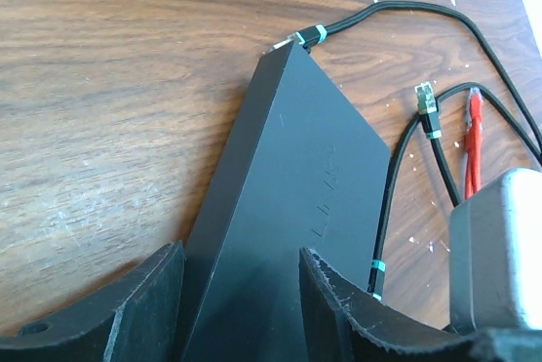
### For the switch at x=288, y=199 and the red plug at x=474, y=116 to be equally far from the camera by moving only the red plug at x=474, y=116, should the red plug at x=474, y=116 go away from the camera or toward the camera?
toward the camera

### If I put my fingers on the right side of the red plug at x=474, y=116, from the camera's view, are they between the red plug at x=474, y=116 and the switch at x=288, y=199?
no

### From the camera's viewpoint, should the red plug at x=474, y=116 be moved left or right to close the sideways gap to the switch at x=288, y=199?
left

### Looking from the bottom of the picture upward, is the switch at x=288, y=199 seen earlier than the red plug at x=474, y=116?
yes

